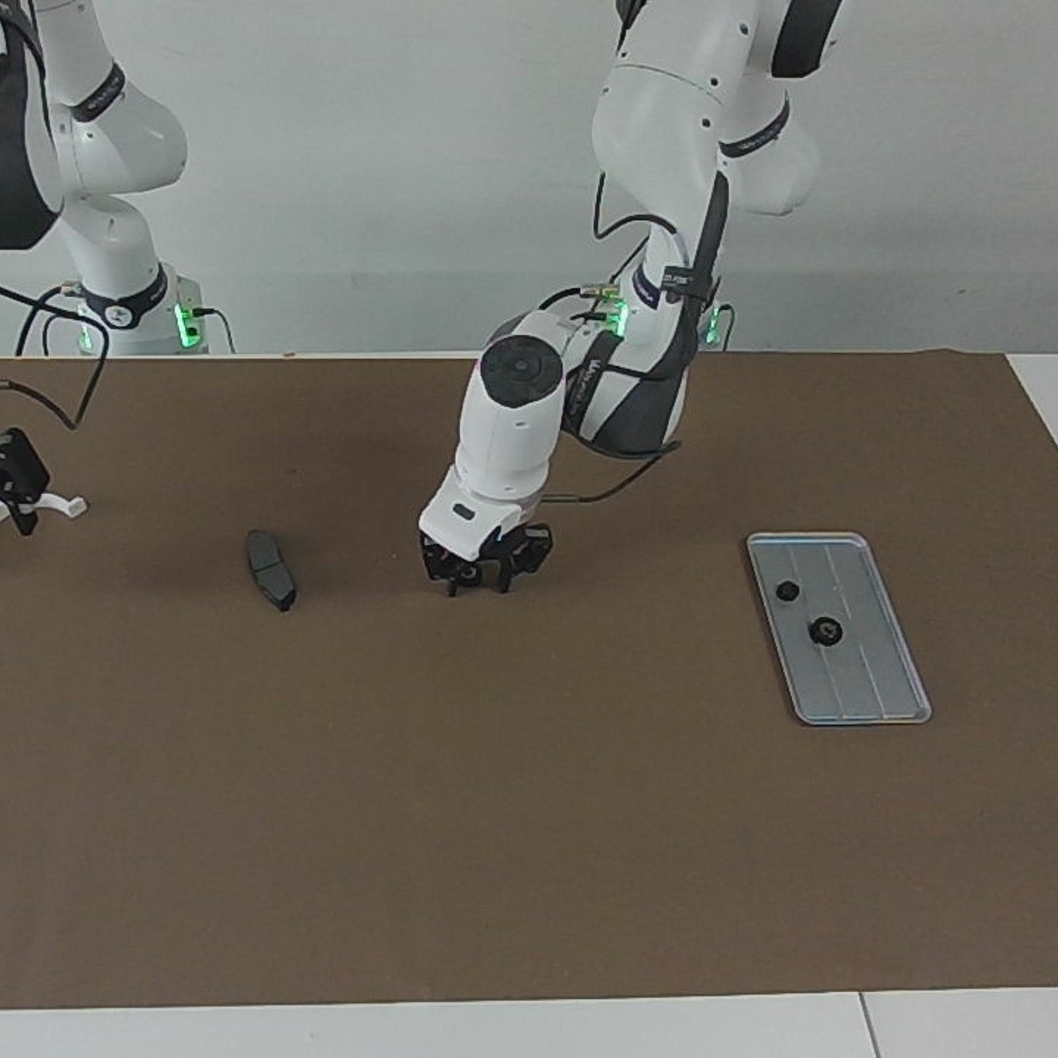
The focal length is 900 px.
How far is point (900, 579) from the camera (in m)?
1.042
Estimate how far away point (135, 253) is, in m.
1.225
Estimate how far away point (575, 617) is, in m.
1.009
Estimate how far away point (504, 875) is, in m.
0.842
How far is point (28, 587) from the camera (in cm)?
101.7
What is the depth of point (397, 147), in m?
1.681
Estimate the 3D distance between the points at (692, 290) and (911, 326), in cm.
164.5
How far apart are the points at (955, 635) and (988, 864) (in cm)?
25.5
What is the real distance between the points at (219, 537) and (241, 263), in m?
0.987
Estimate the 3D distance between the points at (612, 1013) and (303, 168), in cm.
148.1
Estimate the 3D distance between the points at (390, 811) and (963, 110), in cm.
167.7
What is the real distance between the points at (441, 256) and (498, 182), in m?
0.200
